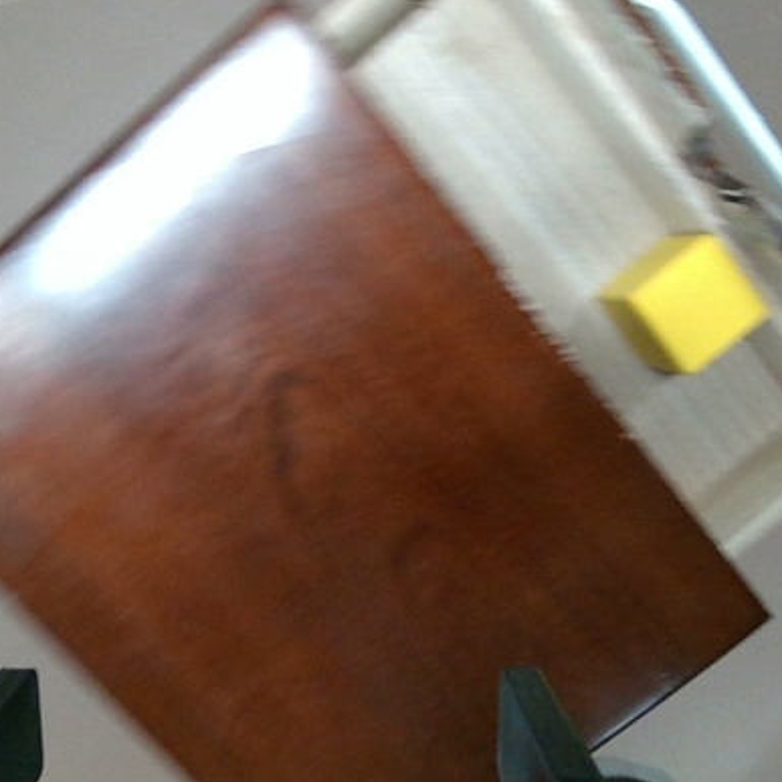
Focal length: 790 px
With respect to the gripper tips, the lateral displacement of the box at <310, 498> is 8 mm to the right.
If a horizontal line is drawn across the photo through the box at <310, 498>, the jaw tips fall below it.
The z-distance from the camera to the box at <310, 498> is 337 mm.
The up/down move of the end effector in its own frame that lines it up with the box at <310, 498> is 7 mm up.
